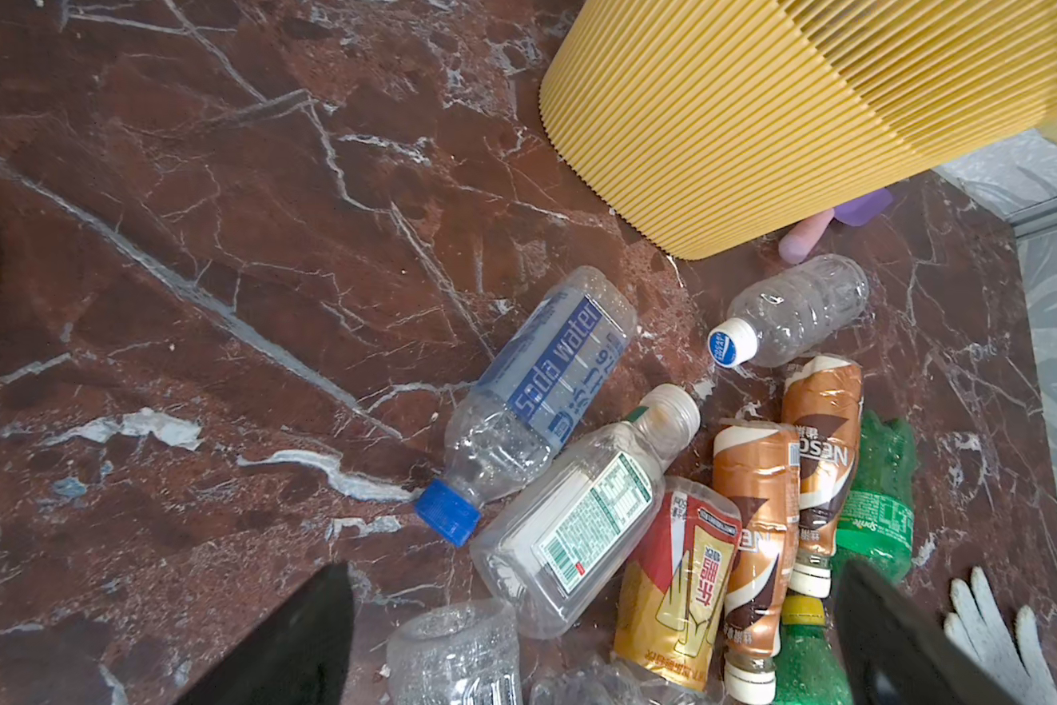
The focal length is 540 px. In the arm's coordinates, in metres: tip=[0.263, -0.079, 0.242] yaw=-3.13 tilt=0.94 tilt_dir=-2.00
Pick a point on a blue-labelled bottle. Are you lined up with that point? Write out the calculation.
Blue-labelled bottle: at (518, 416)
Going straight down, the gripper lands at: (366, 538)
Offset right in the picture: about 0.062 m
Offset up in the picture: about 0.056 m
Picture right, in the arm's axes = (cos(yaw), sin(yaw)) = (cos(-3.13), sin(-3.13)) = (-1.000, -0.012)
Picture up, in the arm's axes = (-sin(yaw), cos(yaw)) = (0.012, -1.000)
Move = offset right * picture right + offset up * picture up = 0.062 * (-1.000, -0.012) + 0.056 * (0.012, -1.000) = (-0.061, -0.057) m
Goal = tip + move = (0.263, -0.079) + (-0.061, -0.057) = (0.202, -0.136) m
Distance to move = sqrt((-0.061)^2 + (-0.057)^2) = 0.083 m
Lined up (within 0.02 m)? 0.083 >= 0.02, so no
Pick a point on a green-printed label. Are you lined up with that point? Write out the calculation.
Green-printed label: at (870, 512)
Going straight down, the gripper lands at: (366, 538)
Offset right in the picture: about 0.352 m
Offset up in the picture: about 0.006 m
Picture right, in the arm's axes = (cos(yaw), sin(yaw)) = (cos(-3.13), sin(-3.13)) = (-1.000, -0.012)
Picture up, in the arm's axes = (-sin(yaw), cos(yaw)) = (0.012, -1.000)
Move = offset right * picture right + offset up * picture up = 0.352 * (-1.000, -0.012) + 0.006 * (0.012, -1.000) = (-0.352, -0.010) m
Goal = tip + move = (0.263, -0.079) + (-0.352, -0.010) = (-0.089, -0.089) m
Distance to move = sqrt((-0.352)^2 + (-0.010)^2) = 0.352 m
Lined up (within 0.02 m)? 0.352 >= 0.02, so no
